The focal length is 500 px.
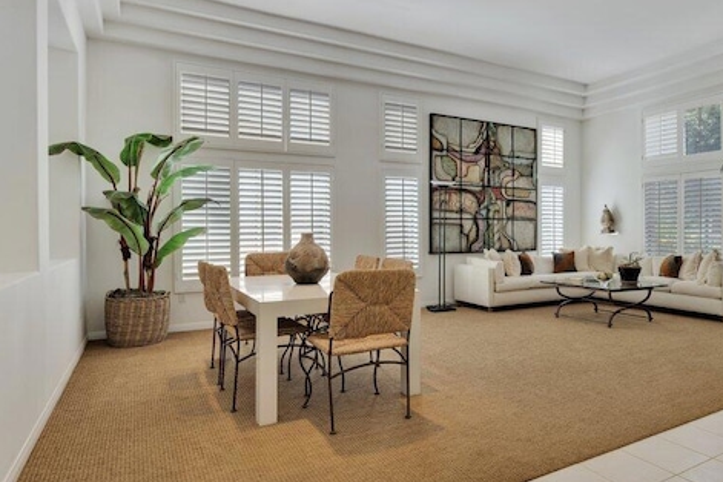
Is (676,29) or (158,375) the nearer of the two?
(158,375)

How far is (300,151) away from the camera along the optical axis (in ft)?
21.5

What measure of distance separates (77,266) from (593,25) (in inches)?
244

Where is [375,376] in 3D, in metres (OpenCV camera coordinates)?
(0.10, 0.97, 3.53)

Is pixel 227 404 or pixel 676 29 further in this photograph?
pixel 676 29

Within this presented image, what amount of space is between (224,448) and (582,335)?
13.1ft

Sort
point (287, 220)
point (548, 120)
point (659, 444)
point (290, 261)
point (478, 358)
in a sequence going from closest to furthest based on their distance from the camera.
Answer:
point (659, 444) → point (290, 261) → point (478, 358) → point (287, 220) → point (548, 120)

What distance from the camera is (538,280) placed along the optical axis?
7.00 meters

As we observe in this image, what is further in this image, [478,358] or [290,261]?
[478,358]

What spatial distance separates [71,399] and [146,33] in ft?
13.1

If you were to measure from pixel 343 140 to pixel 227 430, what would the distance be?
4.64 m

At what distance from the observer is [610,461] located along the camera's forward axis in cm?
234

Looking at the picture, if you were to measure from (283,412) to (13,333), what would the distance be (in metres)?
1.48

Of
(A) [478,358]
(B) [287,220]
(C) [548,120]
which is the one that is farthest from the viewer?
(C) [548,120]

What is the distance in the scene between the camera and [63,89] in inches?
193

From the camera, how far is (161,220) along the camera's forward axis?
593 cm

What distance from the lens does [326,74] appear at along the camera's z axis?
6638 millimetres

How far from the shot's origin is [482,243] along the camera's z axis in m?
7.88

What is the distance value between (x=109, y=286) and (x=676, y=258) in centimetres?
714

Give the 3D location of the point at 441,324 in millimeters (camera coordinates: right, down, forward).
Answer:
(990, 1031, 6067)

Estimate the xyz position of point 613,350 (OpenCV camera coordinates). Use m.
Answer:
(2.37, 1.03, 4.47)

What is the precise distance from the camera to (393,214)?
7194 mm

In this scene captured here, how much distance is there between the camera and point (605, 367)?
393 cm
